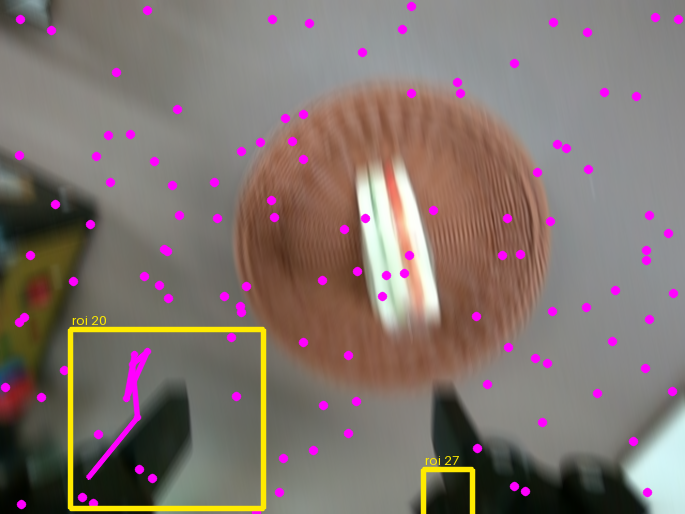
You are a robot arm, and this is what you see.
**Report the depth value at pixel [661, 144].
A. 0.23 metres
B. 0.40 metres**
B.

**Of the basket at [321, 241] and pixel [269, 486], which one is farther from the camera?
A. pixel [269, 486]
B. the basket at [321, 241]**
A.

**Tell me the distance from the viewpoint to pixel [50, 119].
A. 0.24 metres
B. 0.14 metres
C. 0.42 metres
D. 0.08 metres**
C.

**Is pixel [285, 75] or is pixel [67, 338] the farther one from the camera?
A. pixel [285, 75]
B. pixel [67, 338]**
B.

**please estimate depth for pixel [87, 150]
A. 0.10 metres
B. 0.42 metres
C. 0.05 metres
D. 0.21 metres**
B.

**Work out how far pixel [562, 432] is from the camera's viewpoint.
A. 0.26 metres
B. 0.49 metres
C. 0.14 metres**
B.

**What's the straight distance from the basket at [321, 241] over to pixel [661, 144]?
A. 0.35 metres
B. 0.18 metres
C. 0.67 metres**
A.

